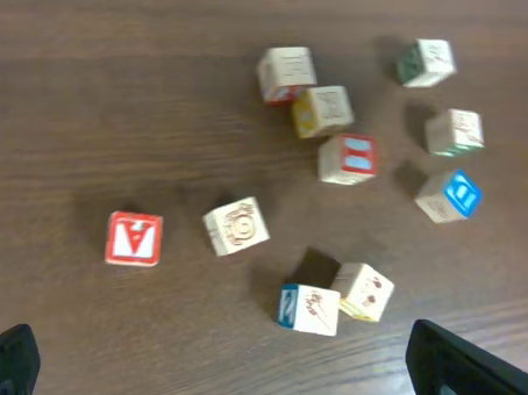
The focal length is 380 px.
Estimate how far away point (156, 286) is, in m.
0.255
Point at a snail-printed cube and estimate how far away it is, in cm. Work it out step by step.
Position in the image: (236, 225)
Edges: (227, 204), (243, 248)
Apparent span = √((243 − 227)² + (248 − 204)²) = 47 px
Real span ≈ 3.0 cm
Distance from the camera = focal length × real span ÷ apparent span = 380 × 3.0 ÷ 47 = 24.3 cm
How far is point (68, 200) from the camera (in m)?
0.250
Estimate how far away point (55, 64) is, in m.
0.263
